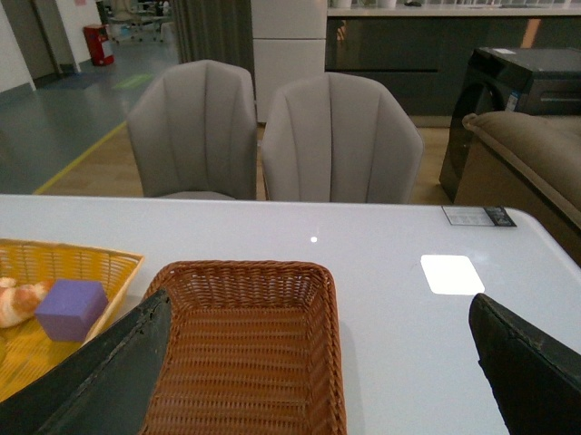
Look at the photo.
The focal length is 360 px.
[request] How far do I shift left or right to line up with the basket at (241, 269)? Reply in plain English.
[reply] Approximately 8.1 cm left.
[request] After a 80 cm push forward along its pointing axis, is the end effector still shy of the basket at (241, 269)? Write 1 for yes and 0 for no.
[reply] 0
